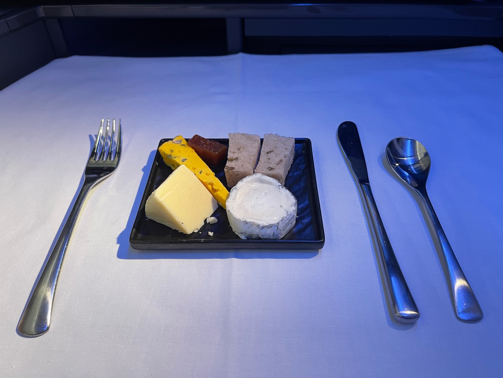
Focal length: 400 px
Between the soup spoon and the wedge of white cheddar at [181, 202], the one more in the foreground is the wedge of white cheddar.
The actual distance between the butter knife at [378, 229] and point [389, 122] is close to 5.6in.
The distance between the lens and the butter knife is 10.3in.
